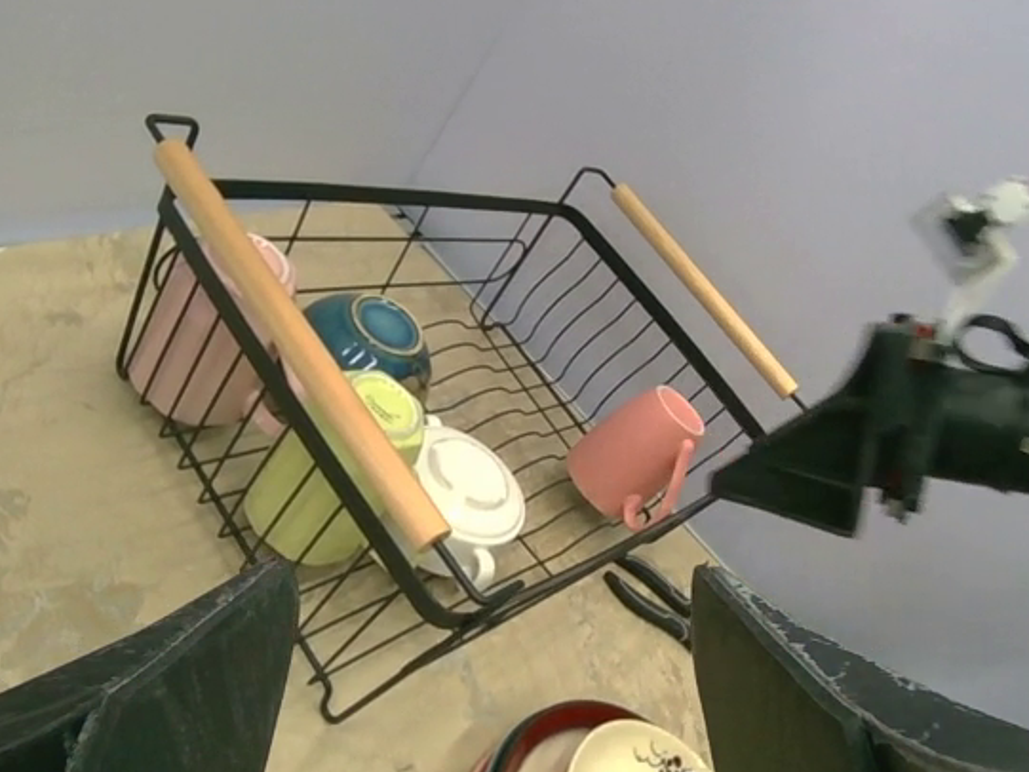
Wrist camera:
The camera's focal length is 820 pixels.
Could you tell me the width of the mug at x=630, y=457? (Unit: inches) My estimate is 4.7 inches.
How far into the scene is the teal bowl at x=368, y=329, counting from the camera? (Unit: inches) About 23.1 inches from the camera.
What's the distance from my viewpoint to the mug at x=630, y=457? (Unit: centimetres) Roughly 68.5 centimetres from the viewpoint.
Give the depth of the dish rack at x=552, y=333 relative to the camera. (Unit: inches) The depth is 33.9 inches.
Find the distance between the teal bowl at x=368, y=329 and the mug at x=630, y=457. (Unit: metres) approx 0.241 metres
